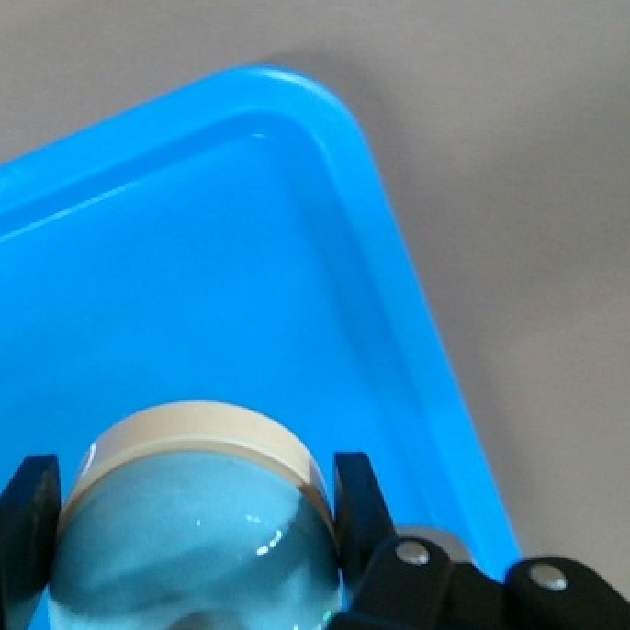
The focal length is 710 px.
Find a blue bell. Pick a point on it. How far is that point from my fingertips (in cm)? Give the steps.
Where the fingertips would meet: at (194, 483), depth ≈ 16.4 cm
Blue bell: at (190, 562), depth ≈ 12.2 cm
Ahead = object depth - fingertip depth = 12.2 - 16.4 = -4.2 cm
Right of the fingertips ≈ 0.2 cm
Down from the fingertips ≈ -0.2 cm
Total distance = √(ahead² + right² + down²) = √((-4.2)² + 0.2² + (-0.2)²) = 4.2 cm
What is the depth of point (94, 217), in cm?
26.1
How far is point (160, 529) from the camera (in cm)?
12.5
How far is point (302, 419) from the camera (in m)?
0.278
